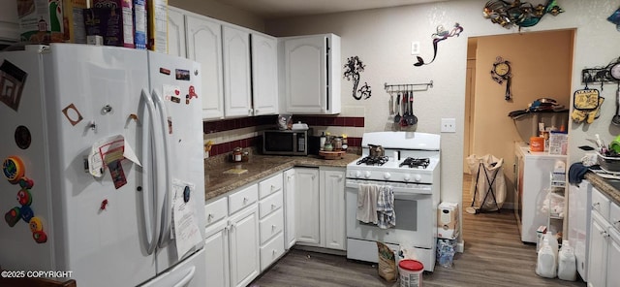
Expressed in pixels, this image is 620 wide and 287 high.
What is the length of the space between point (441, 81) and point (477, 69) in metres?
1.99

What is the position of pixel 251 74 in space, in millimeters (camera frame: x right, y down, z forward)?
(-494, -583, 3418)

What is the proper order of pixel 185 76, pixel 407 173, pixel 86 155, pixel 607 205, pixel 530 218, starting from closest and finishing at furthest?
pixel 86 155 < pixel 185 76 < pixel 607 205 < pixel 407 173 < pixel 530 218

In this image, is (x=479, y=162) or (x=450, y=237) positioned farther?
(x=479, y=162)

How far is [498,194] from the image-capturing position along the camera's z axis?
488 centimetres

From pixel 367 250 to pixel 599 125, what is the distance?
2061 mm

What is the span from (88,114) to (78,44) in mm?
304

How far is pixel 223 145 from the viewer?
355 cm

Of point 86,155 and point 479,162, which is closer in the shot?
point 86,155

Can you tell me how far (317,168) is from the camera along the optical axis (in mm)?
3557

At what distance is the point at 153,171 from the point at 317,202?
2.04 metres

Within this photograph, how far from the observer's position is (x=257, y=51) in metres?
3.48

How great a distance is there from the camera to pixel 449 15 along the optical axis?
3.51 meters

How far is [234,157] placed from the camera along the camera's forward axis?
358 centimetres

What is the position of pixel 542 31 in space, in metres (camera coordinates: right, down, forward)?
(1.89, -0.91, 3.29)

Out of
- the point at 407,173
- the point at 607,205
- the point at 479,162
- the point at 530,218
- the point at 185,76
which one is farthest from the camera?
the point at 479,162

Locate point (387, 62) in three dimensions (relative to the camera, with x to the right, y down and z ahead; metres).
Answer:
(0.73, -0.76, 3.79)

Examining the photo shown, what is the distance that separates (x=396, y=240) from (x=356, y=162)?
726mm

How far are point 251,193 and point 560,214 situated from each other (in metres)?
2.64

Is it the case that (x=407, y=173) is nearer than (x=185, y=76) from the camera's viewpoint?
No

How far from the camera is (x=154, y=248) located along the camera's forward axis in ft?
5.76

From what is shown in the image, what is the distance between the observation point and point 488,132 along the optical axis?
530cm

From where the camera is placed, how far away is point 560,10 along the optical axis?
3.19 m
